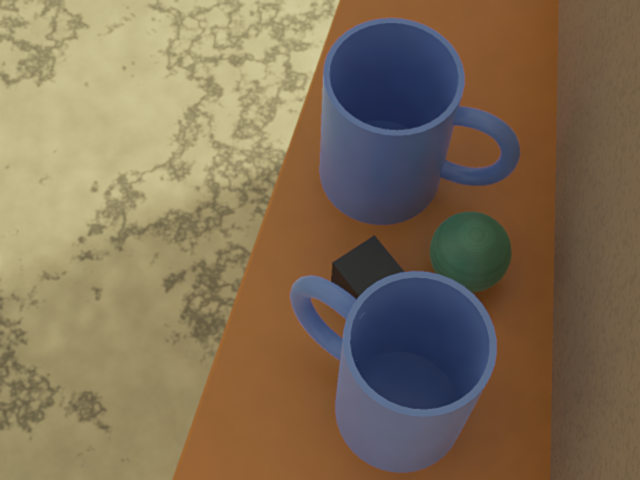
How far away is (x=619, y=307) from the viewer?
41.8cm

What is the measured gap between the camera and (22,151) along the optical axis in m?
1.557

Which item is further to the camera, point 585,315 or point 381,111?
point 381,111

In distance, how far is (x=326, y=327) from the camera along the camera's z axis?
20.14 inches

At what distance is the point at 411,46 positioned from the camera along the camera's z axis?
1.734ft

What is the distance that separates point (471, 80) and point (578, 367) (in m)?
0.208

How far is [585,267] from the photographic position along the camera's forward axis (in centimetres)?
48.7

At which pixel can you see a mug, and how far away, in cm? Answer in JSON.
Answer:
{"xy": [404, 362], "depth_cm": 53.2}

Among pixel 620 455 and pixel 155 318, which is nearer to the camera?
pixel 620 455

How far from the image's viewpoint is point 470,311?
451 millimetres

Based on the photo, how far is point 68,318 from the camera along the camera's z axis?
1.441 meters

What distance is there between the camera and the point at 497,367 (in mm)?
536

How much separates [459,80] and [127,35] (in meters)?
1.240

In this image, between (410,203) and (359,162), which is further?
(410,203)

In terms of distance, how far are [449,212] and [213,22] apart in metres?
1.171

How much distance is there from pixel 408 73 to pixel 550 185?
108mm

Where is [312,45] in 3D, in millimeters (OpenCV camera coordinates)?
(-12, -313, 1653)

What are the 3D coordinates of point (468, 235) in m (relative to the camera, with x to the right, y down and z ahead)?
(0.075, -0.002, 0.522)
